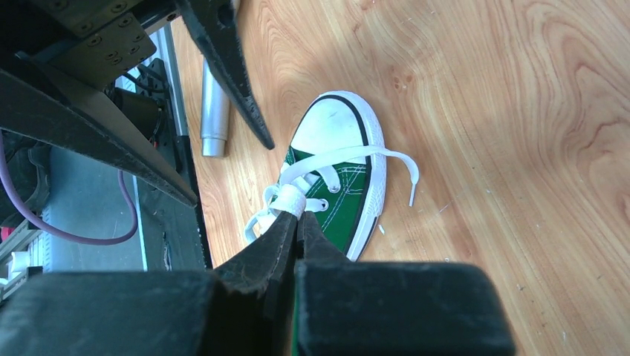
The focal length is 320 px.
Q1. If you measured from the camera, would the spot at pixel (463, 215) or the spot at pixel (145, 314) be closer?
A1. The spot at pixel (145, 314)

Q2. If you measured from the camera, would the spot at pixel (284, 225) or the spot at pixel (519, 166) be closer?
A2. The spot at pixel (284, 225)

Q3. If you measured from the camera, would the spot at pixel (504, 78) or the spot at pixel (171, 219) be closer?
A3. The spot at pixel (504, 78)

Q4. how far apart the spot at pixel (463, 215) and the spot at pixel (145, 314)
Use millimeters.
A4. About 232 mm

Q5. Tell me how far it is between the spot at pixel (504, 78) and the spot at pixel (519, 166). Use millimeters.
A5. About 64 mm

Q6. What is the distance between the camera and the spot at pixel (221, 35)? Use millimeters.
A6. About 129 mm

Q7. distance the spot at pixel (221, 35) and the spot at pixel (171, 219)
Use millimeters.
A7. About 350 mm

